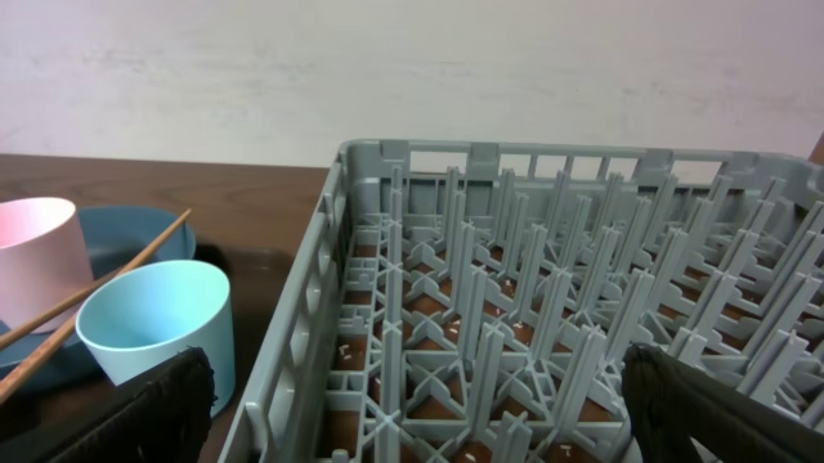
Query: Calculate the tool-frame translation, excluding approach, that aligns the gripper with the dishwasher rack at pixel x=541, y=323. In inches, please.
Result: Right 3.6 inches, down 4.3 inches
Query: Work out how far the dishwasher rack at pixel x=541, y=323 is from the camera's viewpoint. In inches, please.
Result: 11.4 inches
